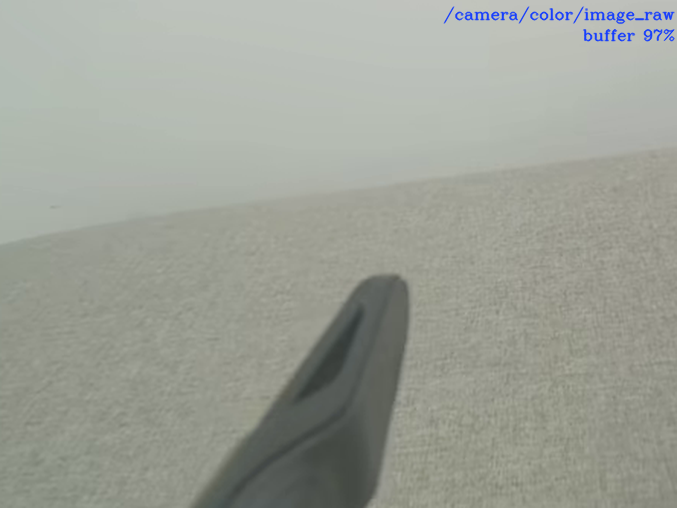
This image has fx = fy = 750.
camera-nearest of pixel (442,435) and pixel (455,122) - pixel (442,435)
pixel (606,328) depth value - 25 cm
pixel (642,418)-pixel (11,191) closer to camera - pixel (642,418)
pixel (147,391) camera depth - 31 cm
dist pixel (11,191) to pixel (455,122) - 38 cm
